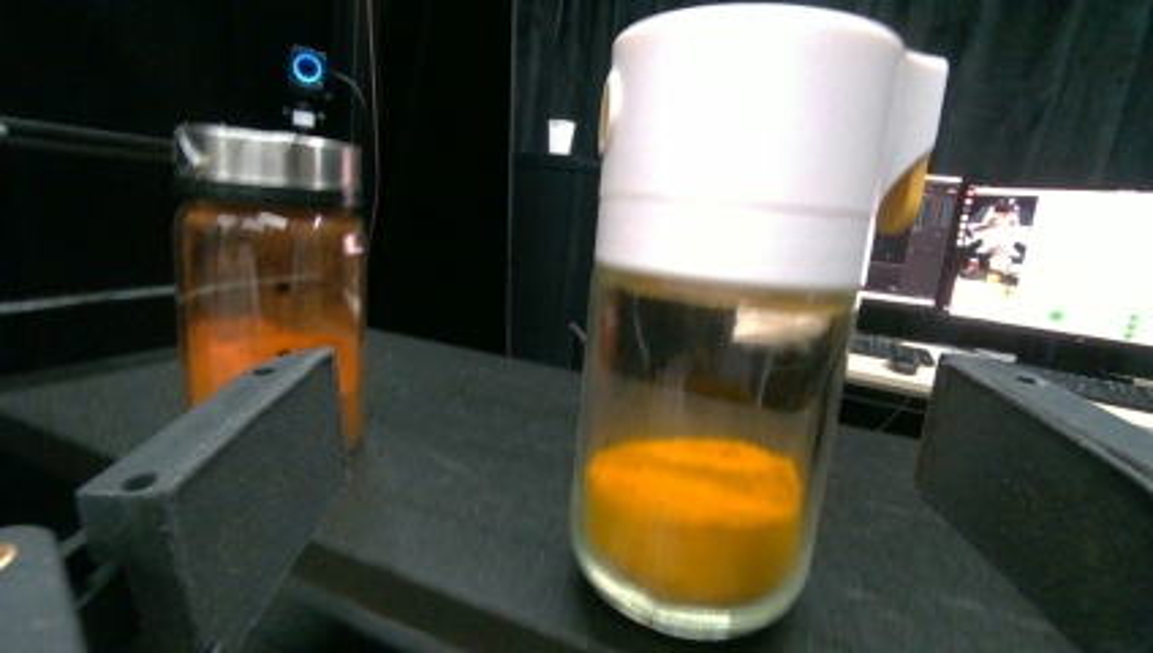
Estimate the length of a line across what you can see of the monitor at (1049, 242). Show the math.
Physical size ~ 32.9 cm
Edge pixels: (1046, 330), (1052, 188)
Size in the image = sqrt((1052 - 1046)**2 + (330 - 188)**2) = 142 px
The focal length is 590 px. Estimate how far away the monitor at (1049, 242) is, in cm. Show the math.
Depth = focal length * physical size / size in the image = 590 * 32.9 / 142 = 136.7 cm
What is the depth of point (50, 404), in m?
0.215
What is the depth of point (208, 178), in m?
0.165
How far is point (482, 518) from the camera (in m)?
0.170
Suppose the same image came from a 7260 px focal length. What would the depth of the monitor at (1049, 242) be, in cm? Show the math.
Depth = focal length * physical size / size in the image = 7260 * 32.9 / 142 = 1682.1 cm
